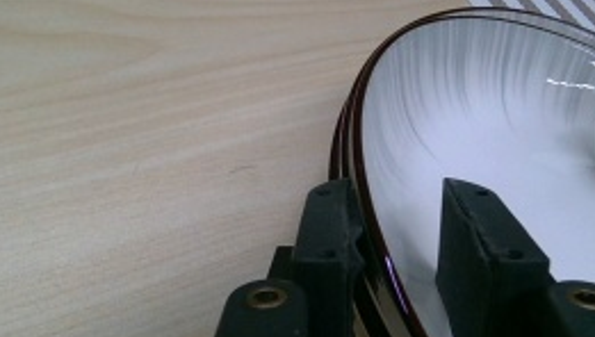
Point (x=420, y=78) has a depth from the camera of 166 mm.
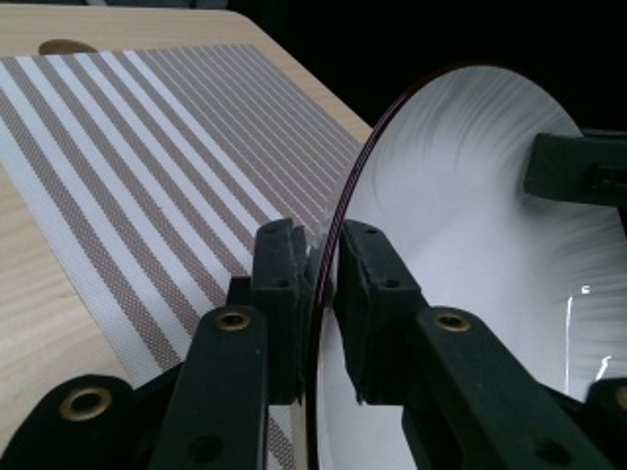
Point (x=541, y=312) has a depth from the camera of 201 mm.
